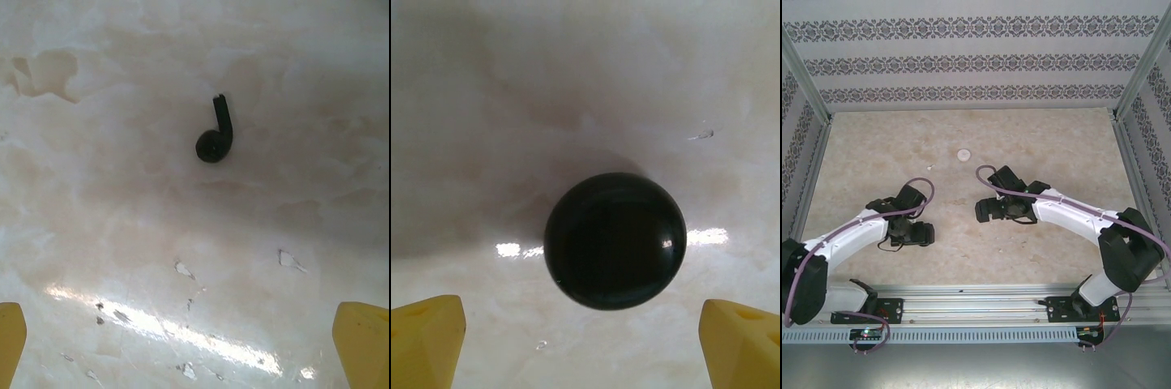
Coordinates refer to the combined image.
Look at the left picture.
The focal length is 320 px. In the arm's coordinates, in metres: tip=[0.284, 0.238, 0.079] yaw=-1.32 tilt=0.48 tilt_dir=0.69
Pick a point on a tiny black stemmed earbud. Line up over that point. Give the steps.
Tiny black stemmed earbud: at (215, 138)
Where the gripper would land: (208, 264)
Offset right in the picture ≈ 0.005 m
Offset up in the picture ≈ 0.063 m
Picture right, in the arm's axes = (cos(yaw), sin(yaw)) = (cos(-1.32), sin(-1.32)) = (0.248, -0.969)
Picture up, in the arm's axes = (-sin(yaw), cos(yaw)) = (0.969, 0.248)
Move = offset right * picture right + offset up * picture up = 0.005 * (0.248, -0.969) + 0.063 * (0.969, 0.248) = (0.062, 0.011) m
New position = tip + move = (0.284, 0.238) + (0.062, 0.011) = (0.346, 0.249) m
Length of the move = sqrt(0.062^2 + 0.011^2) = 0.063 m
Lined up already (within 0.02 m)? 0.063 >= 0.02, so no
